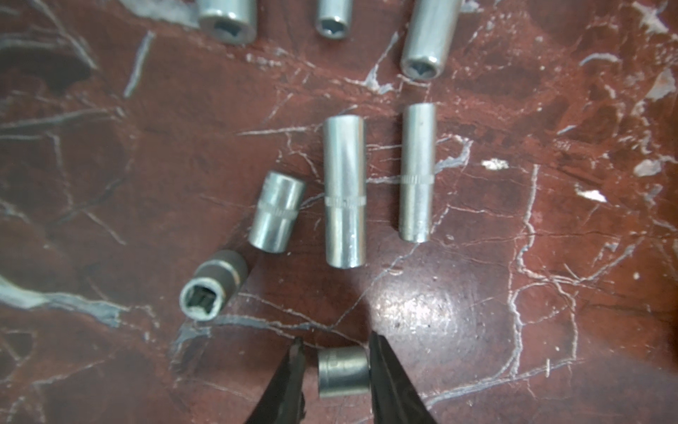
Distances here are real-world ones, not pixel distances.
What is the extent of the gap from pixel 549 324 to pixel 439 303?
57mm

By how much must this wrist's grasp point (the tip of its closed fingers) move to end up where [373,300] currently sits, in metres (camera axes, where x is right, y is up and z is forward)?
(0.015, 0.015, 0.005)

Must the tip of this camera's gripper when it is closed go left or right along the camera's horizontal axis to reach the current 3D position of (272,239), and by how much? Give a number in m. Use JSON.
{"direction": "left", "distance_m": 0.022}

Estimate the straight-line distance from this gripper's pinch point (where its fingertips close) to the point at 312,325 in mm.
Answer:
13

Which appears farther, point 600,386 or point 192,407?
point 600,386

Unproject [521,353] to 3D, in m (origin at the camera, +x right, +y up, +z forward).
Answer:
(0.087, -0.063, 0.112)

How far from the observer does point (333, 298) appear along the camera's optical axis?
98mm

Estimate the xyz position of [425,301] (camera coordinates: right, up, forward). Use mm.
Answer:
(38, -37, 103)

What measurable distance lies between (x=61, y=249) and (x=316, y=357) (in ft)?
0.334

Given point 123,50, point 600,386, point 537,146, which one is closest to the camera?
point 123,50

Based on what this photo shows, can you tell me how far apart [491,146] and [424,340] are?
0.269 feet

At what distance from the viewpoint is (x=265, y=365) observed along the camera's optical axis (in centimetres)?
10.0

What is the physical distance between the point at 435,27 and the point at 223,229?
9.7 centimetres

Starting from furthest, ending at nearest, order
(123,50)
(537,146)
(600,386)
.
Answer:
(600,386)
(537,146)
(123,50)

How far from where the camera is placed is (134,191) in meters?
0.084

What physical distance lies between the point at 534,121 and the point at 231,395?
0.164 metres

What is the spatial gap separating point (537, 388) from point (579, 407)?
0.093ft

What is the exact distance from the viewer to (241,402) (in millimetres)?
101

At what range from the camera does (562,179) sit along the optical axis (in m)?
0.101

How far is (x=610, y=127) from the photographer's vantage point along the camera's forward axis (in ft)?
0.328

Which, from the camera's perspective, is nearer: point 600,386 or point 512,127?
point 512,127

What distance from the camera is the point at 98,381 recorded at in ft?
0.305

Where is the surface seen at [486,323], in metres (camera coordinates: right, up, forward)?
(0.068, -0.048, 0.108)

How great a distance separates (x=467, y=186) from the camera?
0.319ft

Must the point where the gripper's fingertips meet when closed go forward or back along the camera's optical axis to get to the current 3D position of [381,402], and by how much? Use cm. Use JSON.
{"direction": "back", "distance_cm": 2.0}

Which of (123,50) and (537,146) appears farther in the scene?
(537,146)

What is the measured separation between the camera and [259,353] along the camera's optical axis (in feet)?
0.323
